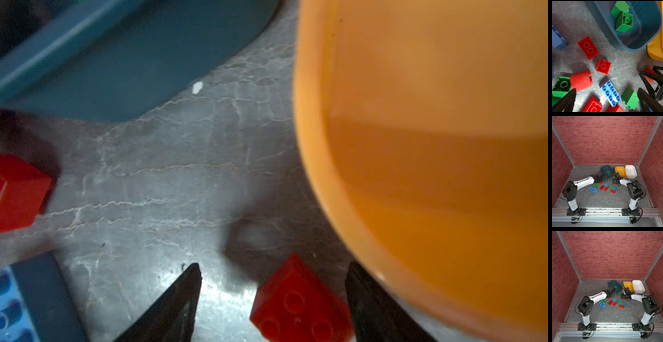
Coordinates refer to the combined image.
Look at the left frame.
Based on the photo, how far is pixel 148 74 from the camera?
0.264 ft

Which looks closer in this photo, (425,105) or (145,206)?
(425,105)

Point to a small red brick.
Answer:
[296, 305]

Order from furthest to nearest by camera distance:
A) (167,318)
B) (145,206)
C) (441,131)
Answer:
(145,206) → (441,131) → (167,318)

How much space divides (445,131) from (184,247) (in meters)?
0.15

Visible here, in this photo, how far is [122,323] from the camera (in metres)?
0.12

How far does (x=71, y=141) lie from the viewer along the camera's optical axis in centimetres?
12.2

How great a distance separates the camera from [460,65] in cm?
9.5

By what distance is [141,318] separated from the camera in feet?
0.21

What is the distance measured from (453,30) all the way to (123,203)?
0.20m

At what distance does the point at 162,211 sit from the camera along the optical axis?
11.5 centimetres

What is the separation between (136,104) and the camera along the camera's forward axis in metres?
0.10

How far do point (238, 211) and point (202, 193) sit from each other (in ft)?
0.08

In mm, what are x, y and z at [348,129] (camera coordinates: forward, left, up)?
(99, -40, 18)

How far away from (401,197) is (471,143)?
0.04 meters

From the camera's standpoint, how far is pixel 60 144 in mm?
123

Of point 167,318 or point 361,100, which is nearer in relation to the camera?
point 167,318

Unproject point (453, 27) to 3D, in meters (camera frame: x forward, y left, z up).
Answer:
(0.095, -0.090, 0.064)
